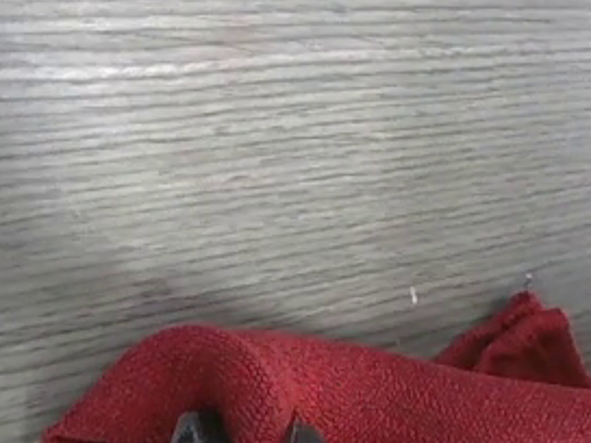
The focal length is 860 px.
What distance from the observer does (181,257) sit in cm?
15.2

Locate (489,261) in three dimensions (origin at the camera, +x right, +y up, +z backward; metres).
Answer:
(0.044, -0.009, -0.193)

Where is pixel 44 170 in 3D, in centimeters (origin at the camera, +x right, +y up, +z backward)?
(-4.0, 0.8, -13.5)

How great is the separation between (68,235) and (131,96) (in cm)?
2.5

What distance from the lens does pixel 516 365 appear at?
0.199 meters

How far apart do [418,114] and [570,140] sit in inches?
1.79

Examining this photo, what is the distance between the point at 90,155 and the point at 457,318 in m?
0.094

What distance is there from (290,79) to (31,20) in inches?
1.81

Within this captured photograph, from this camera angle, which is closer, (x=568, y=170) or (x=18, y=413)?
(x=18, y=413)

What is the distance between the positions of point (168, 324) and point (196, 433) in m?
0.032

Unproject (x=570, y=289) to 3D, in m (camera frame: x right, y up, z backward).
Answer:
(0.068, -0.017, -0.212)

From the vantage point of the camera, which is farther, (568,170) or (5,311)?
(568,170)

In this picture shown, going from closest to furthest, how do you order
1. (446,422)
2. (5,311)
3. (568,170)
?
(5,311) → (446,422) → (568,170)

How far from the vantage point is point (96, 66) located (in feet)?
0.446

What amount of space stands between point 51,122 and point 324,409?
66 mm

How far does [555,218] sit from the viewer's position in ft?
0.661

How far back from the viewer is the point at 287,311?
0.549 feet

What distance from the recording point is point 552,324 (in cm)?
20.1

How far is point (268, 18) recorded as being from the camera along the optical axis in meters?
0.150

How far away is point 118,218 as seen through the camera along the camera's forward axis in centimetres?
14.4

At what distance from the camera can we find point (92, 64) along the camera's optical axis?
0.136m

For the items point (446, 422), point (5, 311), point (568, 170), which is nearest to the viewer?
point (5, 311)
